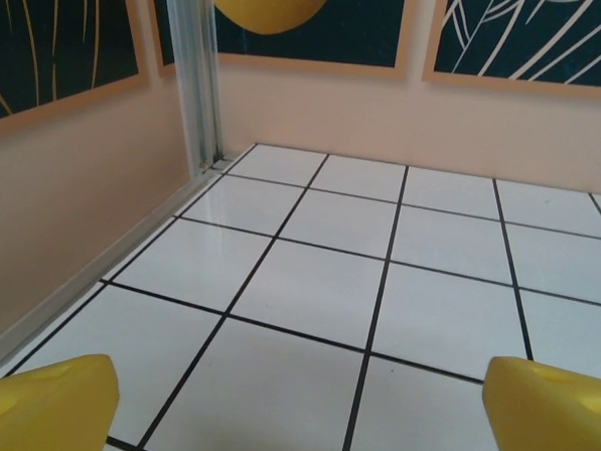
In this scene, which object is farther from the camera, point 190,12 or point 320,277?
point 190,12

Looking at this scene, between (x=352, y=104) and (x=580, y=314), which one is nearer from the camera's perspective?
(x=580, y=314)

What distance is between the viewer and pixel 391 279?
0.314m

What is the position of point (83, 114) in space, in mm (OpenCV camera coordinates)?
(-196, -100, 354)

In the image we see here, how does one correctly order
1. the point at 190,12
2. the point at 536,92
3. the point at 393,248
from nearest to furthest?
the point at 393,248 → the point at 536,92 → the point at 190,12

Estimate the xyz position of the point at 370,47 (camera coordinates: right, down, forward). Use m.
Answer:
(0.078, -0.196, 0.441)

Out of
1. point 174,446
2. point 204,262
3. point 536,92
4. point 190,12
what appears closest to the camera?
point 174,446

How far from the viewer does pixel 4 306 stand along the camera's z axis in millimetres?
298

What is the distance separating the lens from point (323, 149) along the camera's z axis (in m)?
0.520

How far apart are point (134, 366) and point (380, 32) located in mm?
398

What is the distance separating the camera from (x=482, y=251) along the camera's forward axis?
349 mm

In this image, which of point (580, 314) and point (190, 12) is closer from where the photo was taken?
point (580, 314)

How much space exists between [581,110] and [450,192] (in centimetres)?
15.2

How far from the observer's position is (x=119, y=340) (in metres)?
0.255

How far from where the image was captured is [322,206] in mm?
406

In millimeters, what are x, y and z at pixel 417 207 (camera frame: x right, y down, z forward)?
(119, -18, 409)

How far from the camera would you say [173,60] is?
46.9 centimetres

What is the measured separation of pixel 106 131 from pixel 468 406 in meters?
0.380

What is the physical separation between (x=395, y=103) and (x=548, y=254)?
229 mm

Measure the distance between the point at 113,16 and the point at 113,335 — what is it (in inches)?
11.67

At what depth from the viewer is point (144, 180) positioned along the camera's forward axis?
1.466 ft

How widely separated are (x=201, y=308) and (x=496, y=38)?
1.256 ft

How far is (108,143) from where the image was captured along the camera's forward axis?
1.269ft
